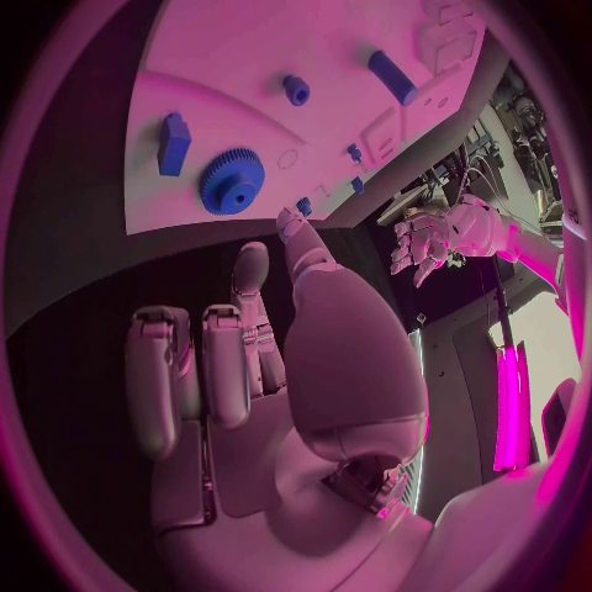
Q1. is the gear at (232, 181) over 80 mm wide
A) No
B) Yes
A1. A

Q2. Is it the gear at (232, 181) or the blue block at (174, 141) that's closer to the camera?
A) the blue block
B) the gear
A2. A

Q3. Distance from the gear at (232, 181) to the blue block at (174, 141)?
A) 43 mm
B) 63 mm
A3. B

